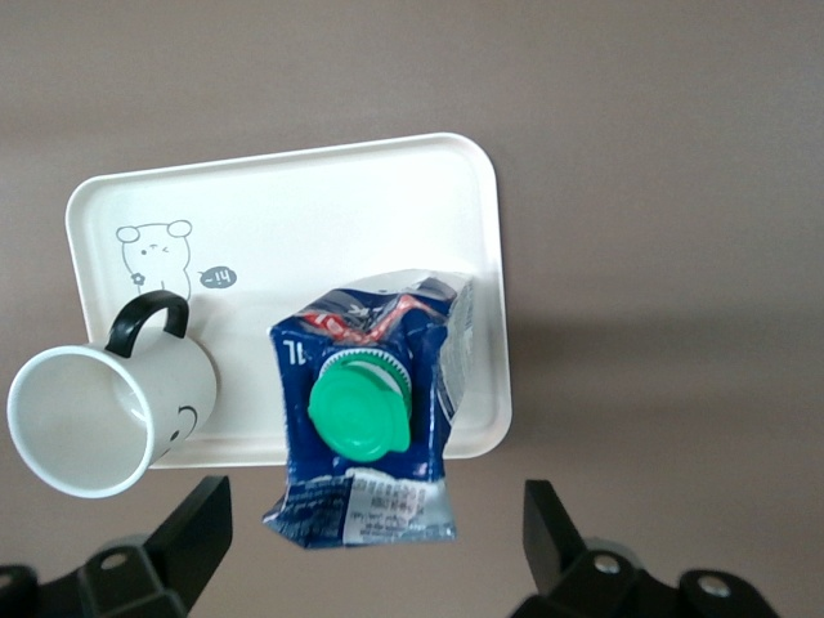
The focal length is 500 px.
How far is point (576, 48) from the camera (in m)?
0.311
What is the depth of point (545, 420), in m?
0.349
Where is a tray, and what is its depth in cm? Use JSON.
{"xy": [250, 237], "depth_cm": 35.3}
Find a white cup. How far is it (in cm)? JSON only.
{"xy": [98, 412], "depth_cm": 35.2}
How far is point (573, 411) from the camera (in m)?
0.346
